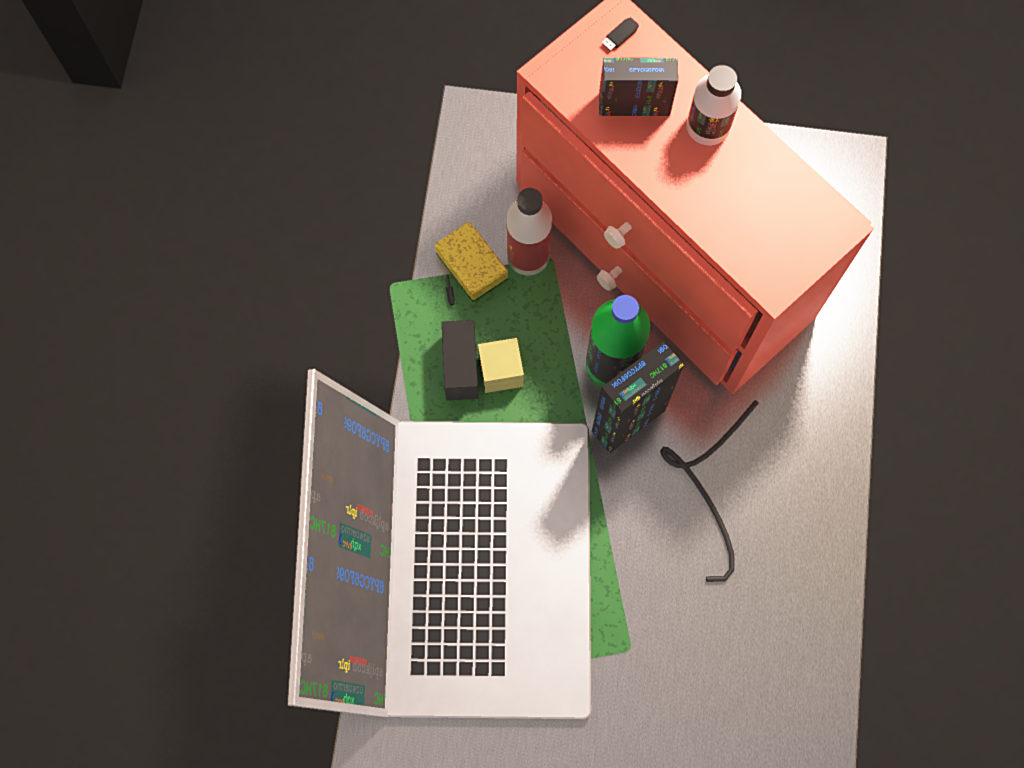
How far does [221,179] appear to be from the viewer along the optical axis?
2670mm

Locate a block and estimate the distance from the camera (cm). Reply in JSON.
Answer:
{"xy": [501, 365], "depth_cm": 160.5}

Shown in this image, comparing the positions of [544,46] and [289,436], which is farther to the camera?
[544,46]

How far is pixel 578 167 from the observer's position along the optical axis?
1493mm

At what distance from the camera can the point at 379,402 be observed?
2.527 metres

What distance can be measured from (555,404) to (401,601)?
313 millimetres

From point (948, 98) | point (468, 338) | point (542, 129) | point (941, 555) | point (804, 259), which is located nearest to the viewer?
point (804, 259)

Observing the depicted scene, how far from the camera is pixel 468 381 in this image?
5.234 ft

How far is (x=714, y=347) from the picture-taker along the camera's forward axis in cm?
154.7

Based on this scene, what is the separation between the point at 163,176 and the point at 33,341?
0.426 metres

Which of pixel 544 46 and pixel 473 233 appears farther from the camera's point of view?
pixel 544 46

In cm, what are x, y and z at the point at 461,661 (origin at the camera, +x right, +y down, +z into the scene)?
(-6.0, 32.8, 153.4)

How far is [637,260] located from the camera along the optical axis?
1.561 metres

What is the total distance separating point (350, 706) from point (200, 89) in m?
1.695

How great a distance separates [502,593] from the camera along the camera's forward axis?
155.7 centimetres

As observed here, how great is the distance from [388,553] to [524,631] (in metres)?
0.187

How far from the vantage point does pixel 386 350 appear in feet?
8.397

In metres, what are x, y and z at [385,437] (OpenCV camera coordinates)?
(-0.154, 0.065, 1.580)
